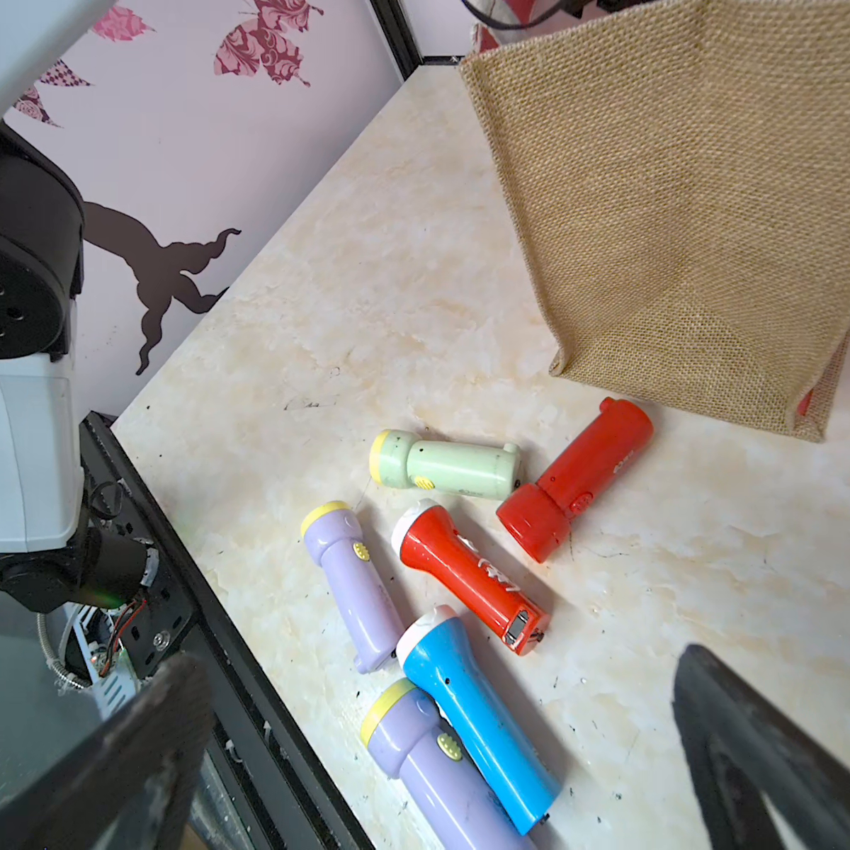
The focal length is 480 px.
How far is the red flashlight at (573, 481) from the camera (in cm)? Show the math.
Actual size ≈ 12.2 cm
Edges: (515, 540), (642, 411)
Size in the image = √((642 - 515)² + (540 - 411)²) = 181 px
Distance = focal length × actual size / size in the image = 480 × 12.2 / 181 = 32.4 cm
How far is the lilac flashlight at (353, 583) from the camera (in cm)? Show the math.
Actual size ≈ 11.9 cm
Edges: (321, 507), (385, 660)
Size in the image = √((385 - 321)² + (660 - 507)²) = 166 px
Distance = focal length × actual size / size in the image = 480 × 11.9 / 166 = 34.4 cm
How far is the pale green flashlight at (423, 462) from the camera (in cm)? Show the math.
Actual size ≈ 11.9 cm
Edges: (370, 456), (516, 473)
Size in the image = √((516 - 370)² + (473 - 456)²) = 147 px
Distance = focal length × actual size / size in the image = 480 × 11.9 / 147 = 38.9 cm
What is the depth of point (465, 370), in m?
0.45
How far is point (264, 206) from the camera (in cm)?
74.8
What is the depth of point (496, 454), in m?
0.36
